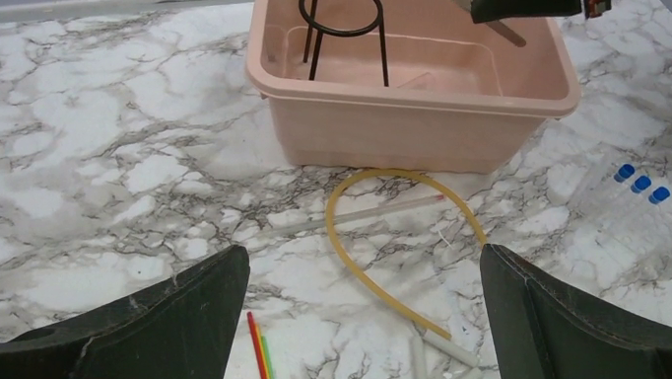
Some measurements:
Is the horizontal gap from the pink tub @ (454, 138) to the right edge bigger than half the image width?

No

Moving sideways at a steady speed, the pink tub @ (454, 138) would exit the picture slowest by heading which way, left or right?

Left

After swapping the curved tan rubber tube @ (372, 173) with the blue cap @ (625, 173), is the blue cap @ (625, 173) on the right or left side of the curved tan rubber tube @ (372, 173), as seen by the camera?

Left

Excluding the object nearer the left edge of the view, which one remains, the blue cap @ (625, 173) or the curved tan rubber tube @ (372, 173)?

The blue cap

